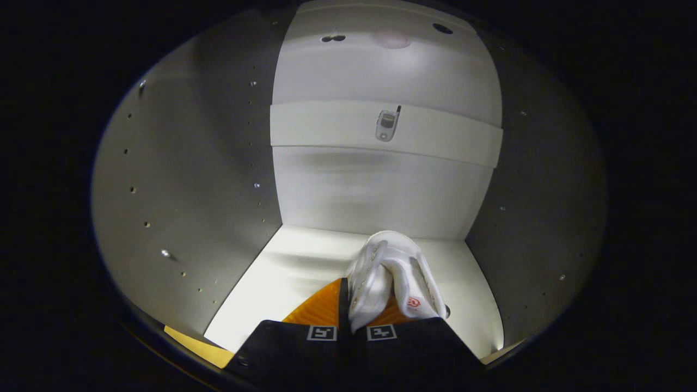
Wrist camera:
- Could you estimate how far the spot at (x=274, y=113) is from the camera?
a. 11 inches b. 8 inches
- b.
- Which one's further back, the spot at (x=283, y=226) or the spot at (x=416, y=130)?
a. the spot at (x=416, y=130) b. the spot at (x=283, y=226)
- b.
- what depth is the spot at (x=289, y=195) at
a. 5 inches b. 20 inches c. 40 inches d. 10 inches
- d.
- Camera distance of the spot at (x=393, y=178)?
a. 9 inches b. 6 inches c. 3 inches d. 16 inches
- a.
